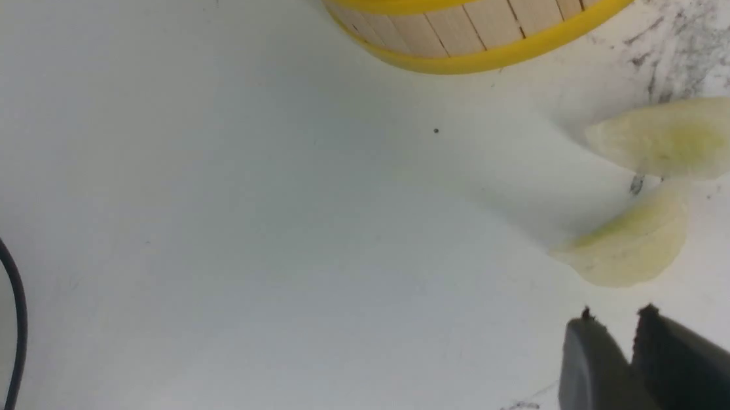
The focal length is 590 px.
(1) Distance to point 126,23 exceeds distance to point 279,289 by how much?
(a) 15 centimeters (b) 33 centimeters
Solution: (a) 15 centimeters
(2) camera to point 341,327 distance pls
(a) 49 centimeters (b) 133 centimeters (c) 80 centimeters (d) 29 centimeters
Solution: (d) 29 centimeters
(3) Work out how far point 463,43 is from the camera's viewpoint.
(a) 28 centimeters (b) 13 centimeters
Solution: (a) 28 centimeters
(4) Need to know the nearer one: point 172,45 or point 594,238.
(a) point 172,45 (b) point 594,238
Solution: (b) point 594,238
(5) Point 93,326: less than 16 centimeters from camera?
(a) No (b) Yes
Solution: (a) No
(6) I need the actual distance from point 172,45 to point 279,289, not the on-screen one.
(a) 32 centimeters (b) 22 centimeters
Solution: (b) 22 centimeters
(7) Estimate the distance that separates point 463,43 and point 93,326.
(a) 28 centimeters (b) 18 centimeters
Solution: (a) 28 centimeters
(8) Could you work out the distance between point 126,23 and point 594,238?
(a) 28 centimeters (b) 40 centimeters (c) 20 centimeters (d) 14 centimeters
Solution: (b) 40 centimeters
